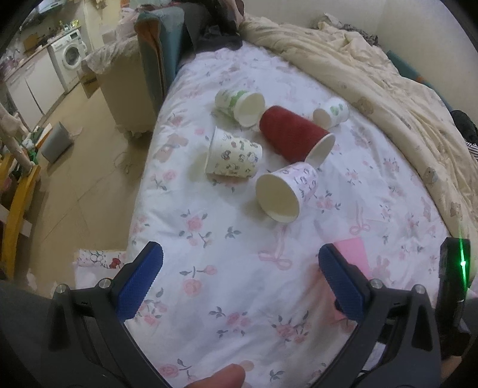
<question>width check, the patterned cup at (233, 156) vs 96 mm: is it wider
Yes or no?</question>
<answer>no</answer>
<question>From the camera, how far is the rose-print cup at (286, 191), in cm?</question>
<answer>21.0 cm or so.</answer>
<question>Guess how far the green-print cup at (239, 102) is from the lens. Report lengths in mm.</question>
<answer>It's 297 mm away.</answer>
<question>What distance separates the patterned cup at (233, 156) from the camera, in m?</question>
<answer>The patterned cup at (233, 156) sits about 0.237 m away.</answer>
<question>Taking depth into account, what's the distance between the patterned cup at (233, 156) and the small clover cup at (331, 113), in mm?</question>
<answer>I'd say 263 mm.</answer>
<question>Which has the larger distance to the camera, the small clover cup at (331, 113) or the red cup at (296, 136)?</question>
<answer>Farther: the small clover cup</answer>
